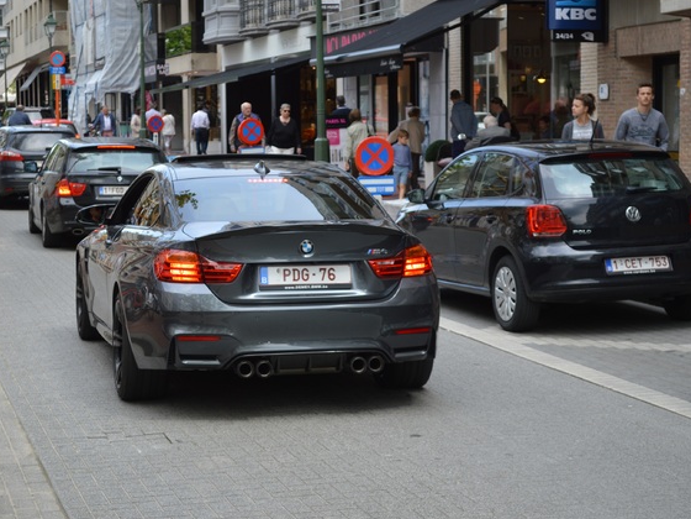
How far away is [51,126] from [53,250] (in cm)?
914

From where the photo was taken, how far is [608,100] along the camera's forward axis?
23600mm

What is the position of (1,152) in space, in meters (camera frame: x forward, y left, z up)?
(26.82, 6.44, 2.00)

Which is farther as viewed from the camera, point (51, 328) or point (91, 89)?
point (91, 89)

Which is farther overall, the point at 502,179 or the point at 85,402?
the point at 502,179

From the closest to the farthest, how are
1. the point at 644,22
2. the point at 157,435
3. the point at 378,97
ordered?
the point at 157,435, the point at 644,22, the point at 378,97

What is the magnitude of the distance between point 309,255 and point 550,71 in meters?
19.4

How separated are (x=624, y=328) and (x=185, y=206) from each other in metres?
4.83

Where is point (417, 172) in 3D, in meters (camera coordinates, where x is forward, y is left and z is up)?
(28.75, -1.44, 1.74)

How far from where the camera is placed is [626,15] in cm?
2305

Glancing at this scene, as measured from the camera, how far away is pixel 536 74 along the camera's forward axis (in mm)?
27637

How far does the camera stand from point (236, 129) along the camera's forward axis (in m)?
33.3

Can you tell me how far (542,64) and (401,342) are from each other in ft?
65.3

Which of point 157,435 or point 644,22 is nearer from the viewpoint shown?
point 157,435

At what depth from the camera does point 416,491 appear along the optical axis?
648cm

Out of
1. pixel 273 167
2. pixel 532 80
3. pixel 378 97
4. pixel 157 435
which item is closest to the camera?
pixel 157 435

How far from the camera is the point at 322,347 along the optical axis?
7984mm

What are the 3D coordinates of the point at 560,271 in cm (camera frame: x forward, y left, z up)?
(1131, -169, -9)

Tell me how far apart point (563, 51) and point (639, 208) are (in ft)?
48.7

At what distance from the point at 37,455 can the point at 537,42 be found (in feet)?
71.5

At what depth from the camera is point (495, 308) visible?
12.1 meters

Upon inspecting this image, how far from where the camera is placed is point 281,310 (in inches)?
313

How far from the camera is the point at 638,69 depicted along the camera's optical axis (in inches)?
909
